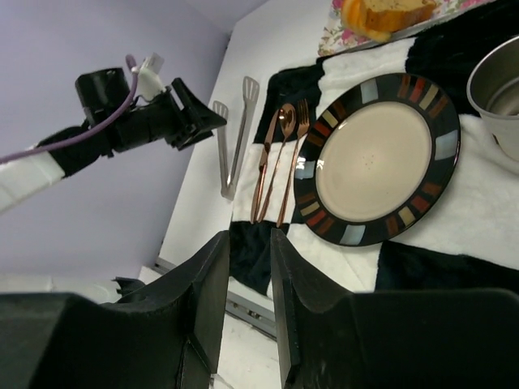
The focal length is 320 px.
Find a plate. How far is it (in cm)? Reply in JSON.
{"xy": [377, 158], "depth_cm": 39.2}
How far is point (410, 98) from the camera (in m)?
0.372
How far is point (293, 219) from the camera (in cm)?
47.3
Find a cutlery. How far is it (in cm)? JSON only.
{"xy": [303, 115], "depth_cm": 52.7}
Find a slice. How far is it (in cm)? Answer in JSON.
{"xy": [383, 15], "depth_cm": 41.0}
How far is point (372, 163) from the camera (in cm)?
39.5
